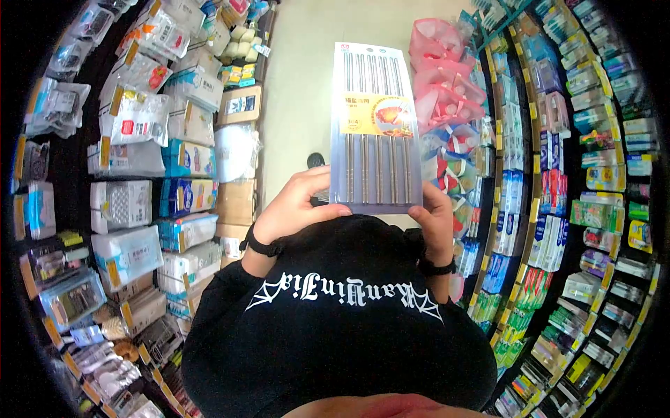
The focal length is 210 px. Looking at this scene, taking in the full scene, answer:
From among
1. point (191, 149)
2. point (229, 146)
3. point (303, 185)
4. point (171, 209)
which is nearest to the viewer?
point (303, 185)

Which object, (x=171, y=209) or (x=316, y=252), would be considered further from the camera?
(x=171, y=209)

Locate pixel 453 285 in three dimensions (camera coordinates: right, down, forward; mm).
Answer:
(740, 492, 1196)

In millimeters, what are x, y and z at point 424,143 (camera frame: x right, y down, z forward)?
(549, -431, 1271)

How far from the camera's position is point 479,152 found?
111.7 centimetres

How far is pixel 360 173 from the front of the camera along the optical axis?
253 millimetres

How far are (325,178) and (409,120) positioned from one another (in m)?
0.137

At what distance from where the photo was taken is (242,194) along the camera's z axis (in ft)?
3.830

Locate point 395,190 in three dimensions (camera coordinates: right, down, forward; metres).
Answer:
(0.067, -0.024, 0.253)

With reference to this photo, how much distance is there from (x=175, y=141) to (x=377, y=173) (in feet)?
2.838

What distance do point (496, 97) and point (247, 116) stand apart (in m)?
1.548

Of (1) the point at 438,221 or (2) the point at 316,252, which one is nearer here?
(1) the point at 438,221

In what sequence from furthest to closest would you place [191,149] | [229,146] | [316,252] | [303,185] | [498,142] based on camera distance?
[229,146] → [498,142] → [191,149] → [316,252] → [303,185]

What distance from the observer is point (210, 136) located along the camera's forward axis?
36.95 inches

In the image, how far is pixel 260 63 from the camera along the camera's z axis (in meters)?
1.136

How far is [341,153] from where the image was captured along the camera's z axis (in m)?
0.253

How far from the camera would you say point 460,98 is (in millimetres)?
1011

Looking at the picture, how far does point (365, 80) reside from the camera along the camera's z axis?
26.5 centimetres

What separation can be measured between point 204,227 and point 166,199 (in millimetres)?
256

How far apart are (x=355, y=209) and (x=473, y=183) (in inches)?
47.04

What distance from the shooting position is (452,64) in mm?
993

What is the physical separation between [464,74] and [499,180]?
2.383ft

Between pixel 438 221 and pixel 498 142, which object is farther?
pixel 498 142
